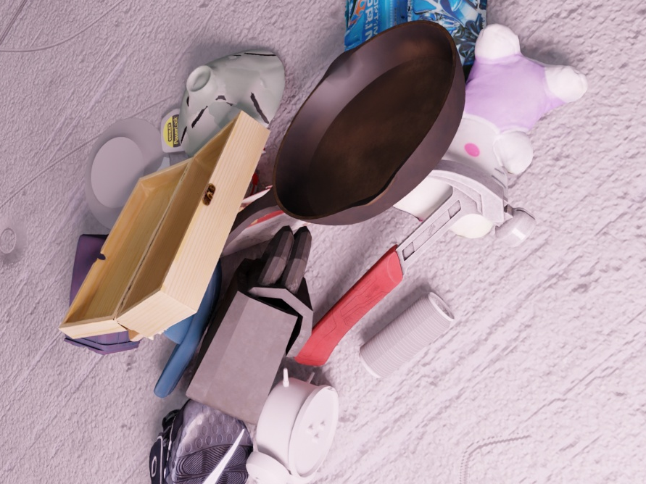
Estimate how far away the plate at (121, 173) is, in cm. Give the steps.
Edges: (158, 128), (87, 204)
Real size parallel to the image plane: about 15.6 cm
Size in pixels = sqrt((158 - 87)^2 + (204 - 128)^2) = 104 px
Focal length: about 670 px
Distance from the camera = focal length * real size / size in pixels = 670 * 15.6 / 104 = 100.5 cm
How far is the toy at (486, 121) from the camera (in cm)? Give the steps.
Edges: (513, 32), (421, 220)
Real size parallel to the image plane: about 21.6 cm
Size in pixels = sqrt((513 - 421)^2 + (220 - 32)^2) = 209 px
Distance from the camera = focal length * real size / size in pixels = 670 * 21.6 / 209 = 69.2 cm
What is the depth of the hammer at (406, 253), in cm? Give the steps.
Edges: (479, 170), (302, 364)
Real size parallel to the image plane: about 27.9 cm
Size in pixels = sqrt((479 - 302)^2 + (364 - 170)^2) = 263 px
Distance from the camera = focal length * real size / size in pixels = 670 * 27.9 / 263 = 71.1 cm
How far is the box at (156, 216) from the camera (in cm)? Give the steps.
Edges: (238, 112), (120, 332)
Real size parallel to the image plane: about 29.5 cm
Size in pixels = sqrt((238 - 120)^2 + (332 - 112)^2) = 250 px
Distance from the camera = focal length * real size / size in pixels = 670 * 29.5 / 250 = 79.1 cm
